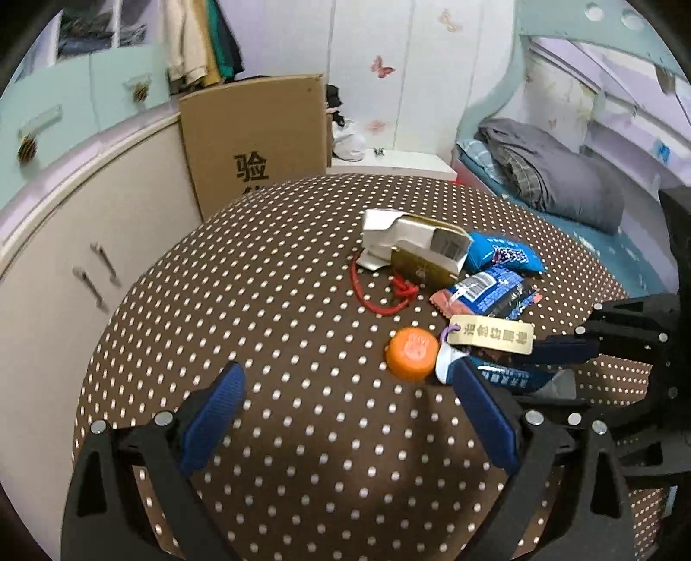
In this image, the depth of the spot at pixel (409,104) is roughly 119 centimeters.
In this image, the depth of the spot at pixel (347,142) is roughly 114 centimeters.
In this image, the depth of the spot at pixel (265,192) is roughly 29 centimeters.
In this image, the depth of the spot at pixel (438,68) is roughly 102 centimeters.
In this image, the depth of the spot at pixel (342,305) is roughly 18 centimeters.
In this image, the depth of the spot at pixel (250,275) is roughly 19 centimeters.
